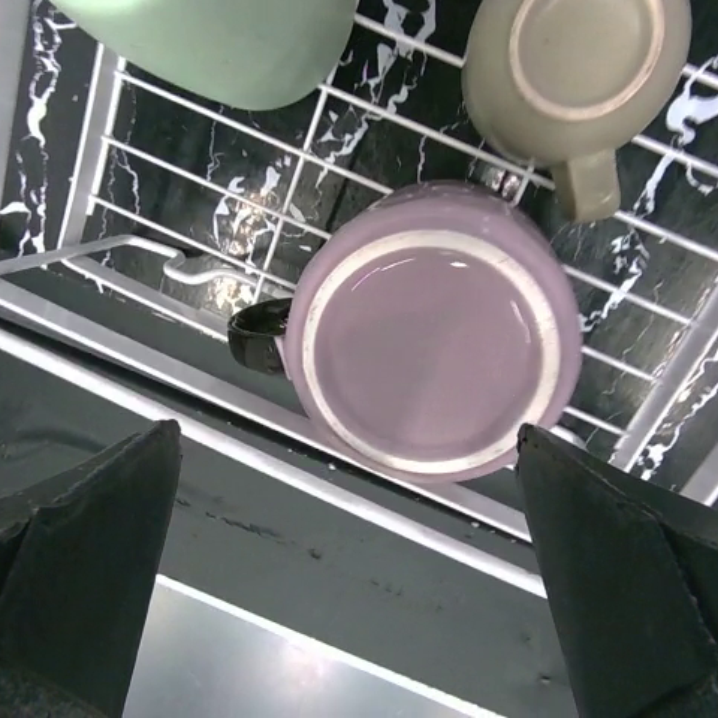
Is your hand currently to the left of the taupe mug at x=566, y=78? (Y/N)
Y
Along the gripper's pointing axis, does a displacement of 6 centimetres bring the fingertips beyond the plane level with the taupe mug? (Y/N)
N
